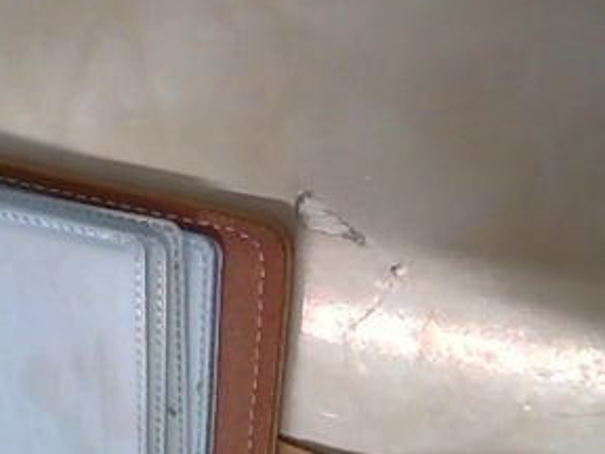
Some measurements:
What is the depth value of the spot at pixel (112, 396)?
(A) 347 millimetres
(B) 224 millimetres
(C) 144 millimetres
(C)
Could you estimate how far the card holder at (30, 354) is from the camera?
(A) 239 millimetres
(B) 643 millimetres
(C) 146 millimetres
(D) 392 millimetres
(C)
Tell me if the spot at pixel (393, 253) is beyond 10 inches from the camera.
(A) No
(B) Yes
(A)
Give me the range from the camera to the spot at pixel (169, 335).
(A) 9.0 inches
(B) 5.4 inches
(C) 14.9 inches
(B)
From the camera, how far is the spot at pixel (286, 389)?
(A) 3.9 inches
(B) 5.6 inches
(B)
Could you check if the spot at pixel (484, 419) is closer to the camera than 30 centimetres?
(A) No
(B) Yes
(B)
